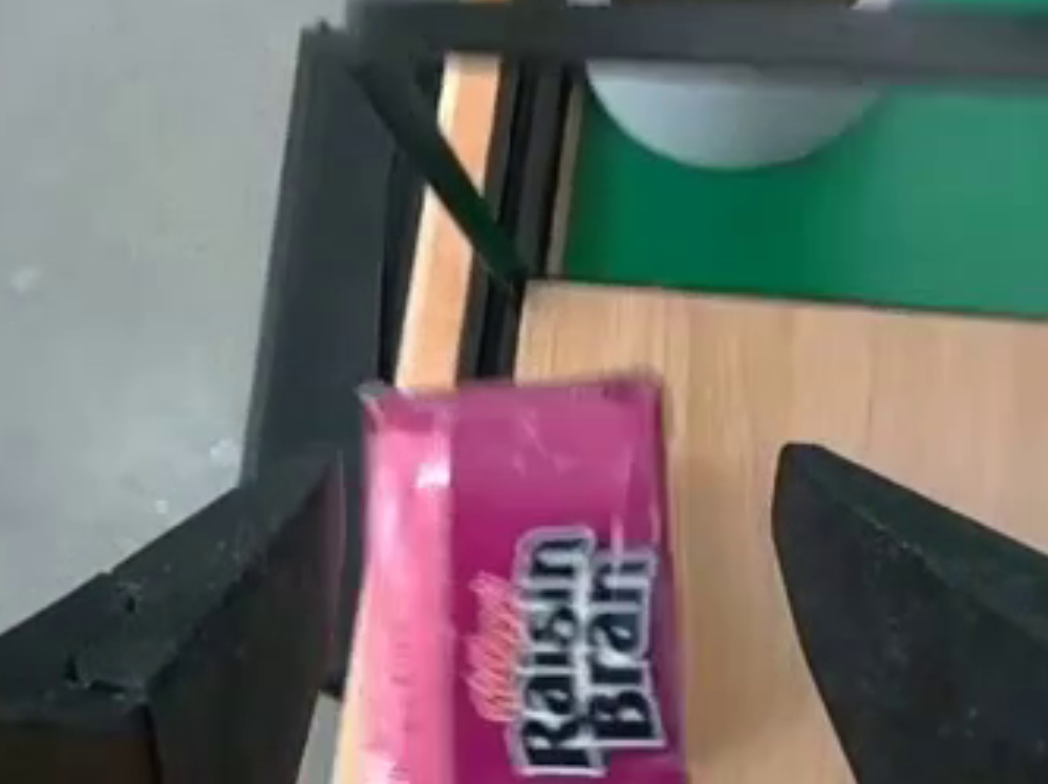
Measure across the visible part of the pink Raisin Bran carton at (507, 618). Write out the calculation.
Physical size ≈ 4.3 cm
Endpoints: (357, 618), (675, 618)
Size in pixels = 675 - 357 = 318 px
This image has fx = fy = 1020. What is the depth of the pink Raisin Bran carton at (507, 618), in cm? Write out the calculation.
Depth = focal length · physical size / size in pixels = 1020 · 4.3 / 318 = 13.8 cm
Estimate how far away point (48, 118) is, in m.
1.38
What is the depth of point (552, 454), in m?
0.13
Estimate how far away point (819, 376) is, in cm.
24.5
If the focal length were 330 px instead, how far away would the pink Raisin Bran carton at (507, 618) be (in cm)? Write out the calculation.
Depth = focal length · physical size / size in pixels = 330 · 4.3 / 318 = 4.5 cm
